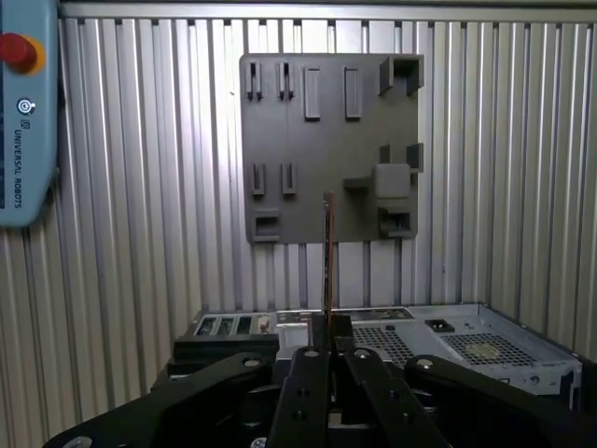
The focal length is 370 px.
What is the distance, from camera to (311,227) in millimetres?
437

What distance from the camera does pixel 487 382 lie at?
0.332 feet

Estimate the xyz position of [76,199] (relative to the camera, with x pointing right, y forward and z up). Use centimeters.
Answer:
(-25.7, 42.1, 3.3)

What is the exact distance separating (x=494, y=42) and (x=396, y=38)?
122 millimetres

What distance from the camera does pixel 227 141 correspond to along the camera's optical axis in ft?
1.396

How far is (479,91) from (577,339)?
1.142 ft

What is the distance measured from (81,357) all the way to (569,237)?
624mm

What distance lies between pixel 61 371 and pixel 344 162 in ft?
1.382

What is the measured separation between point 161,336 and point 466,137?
0.440 m

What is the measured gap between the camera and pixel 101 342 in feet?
1.433

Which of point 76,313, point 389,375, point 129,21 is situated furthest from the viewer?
point 76,313

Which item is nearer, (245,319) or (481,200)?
(245,319)

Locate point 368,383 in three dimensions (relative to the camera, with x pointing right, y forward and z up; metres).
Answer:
(0.019, 0.099, -0.042)

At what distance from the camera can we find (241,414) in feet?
0.354

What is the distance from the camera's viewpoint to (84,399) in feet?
1.455

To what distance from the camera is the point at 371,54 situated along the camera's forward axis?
420 millimetres

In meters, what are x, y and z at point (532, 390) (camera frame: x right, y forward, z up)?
(0.191, 0.298, -0.133)

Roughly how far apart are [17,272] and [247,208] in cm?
27.7

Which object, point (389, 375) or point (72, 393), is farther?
point (72, 393)

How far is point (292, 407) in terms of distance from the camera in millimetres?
86

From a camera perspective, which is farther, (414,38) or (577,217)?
(577,217)

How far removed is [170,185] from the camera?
425 mm

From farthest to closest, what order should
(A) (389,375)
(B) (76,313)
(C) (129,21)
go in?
1. (B) (76,313)
2. (C) (129,21)
3. (A) (389,375)
